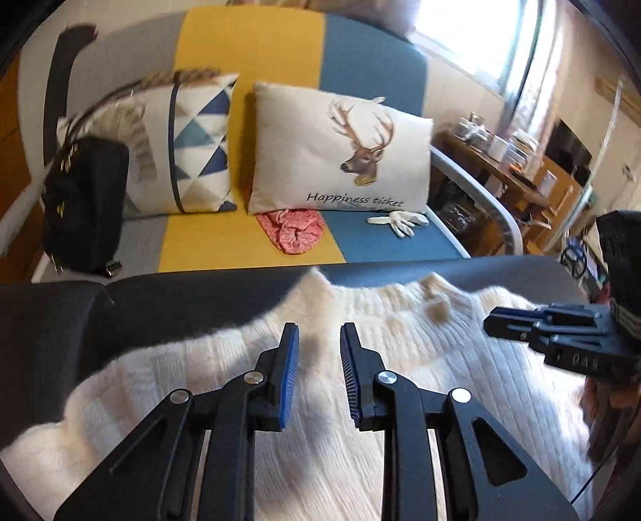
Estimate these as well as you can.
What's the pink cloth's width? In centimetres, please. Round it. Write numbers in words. Thirteen centimetres
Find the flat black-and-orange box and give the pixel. Can't see any flat black-and-orange box
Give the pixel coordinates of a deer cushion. (341,152)
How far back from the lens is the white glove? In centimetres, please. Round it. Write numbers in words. Sixty-three centimetres
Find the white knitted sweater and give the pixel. (320,407)
